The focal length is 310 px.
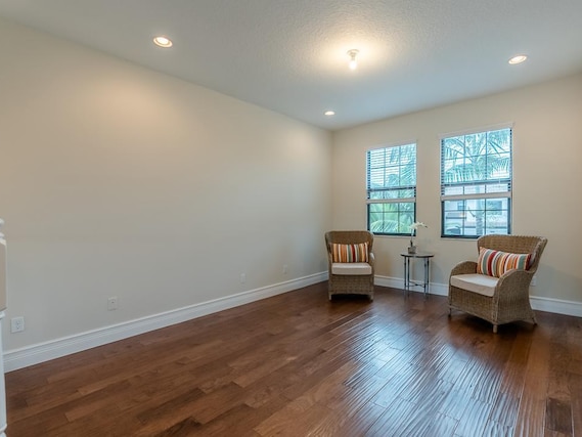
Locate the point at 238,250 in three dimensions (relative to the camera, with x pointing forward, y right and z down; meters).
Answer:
(4.17, -0.69, 0.43)

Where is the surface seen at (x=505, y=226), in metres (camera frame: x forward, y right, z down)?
(3.87, 2.79, 0.11)

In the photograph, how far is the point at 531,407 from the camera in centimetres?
185

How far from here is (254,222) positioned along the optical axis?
14.4 ft

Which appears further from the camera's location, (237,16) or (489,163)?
(489,163)

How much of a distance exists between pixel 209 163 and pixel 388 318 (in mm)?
2837

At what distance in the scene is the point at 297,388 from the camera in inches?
84.3

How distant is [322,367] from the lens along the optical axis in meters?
2.42

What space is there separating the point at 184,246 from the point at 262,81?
2.12 metres

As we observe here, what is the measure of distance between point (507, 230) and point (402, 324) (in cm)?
195

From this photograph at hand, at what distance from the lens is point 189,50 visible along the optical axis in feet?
9.69

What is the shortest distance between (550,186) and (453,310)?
6.11 ft

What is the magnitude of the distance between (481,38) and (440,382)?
2.87 m

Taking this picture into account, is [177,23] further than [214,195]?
No

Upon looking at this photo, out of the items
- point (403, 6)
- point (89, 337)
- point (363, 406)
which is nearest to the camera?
point (363, 406)

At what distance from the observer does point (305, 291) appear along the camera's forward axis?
4858mm

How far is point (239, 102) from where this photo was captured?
165 inches

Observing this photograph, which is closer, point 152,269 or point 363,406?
point 363,406

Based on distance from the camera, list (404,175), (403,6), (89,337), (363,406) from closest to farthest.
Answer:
(363,406) → (403,6) → (89,337) → (404,175)

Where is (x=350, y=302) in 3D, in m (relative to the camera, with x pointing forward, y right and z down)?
(4.23, 0.83, 1.16)

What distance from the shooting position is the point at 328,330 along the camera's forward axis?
320 centimetres

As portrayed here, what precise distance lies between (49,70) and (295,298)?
3.65 meters

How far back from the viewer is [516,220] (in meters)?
3.76
